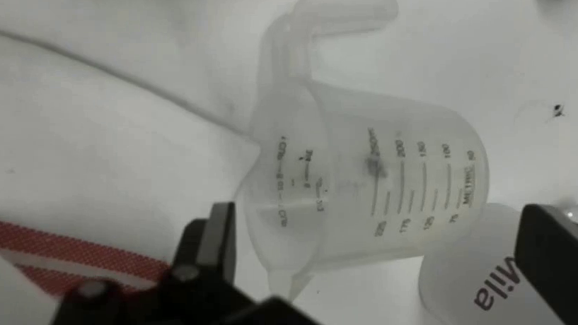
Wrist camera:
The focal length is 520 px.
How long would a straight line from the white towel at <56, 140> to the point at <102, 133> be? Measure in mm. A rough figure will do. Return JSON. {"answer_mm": 18}
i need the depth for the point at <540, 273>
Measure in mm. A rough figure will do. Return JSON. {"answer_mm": 151}
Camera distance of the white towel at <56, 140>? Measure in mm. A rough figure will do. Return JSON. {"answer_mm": 206}
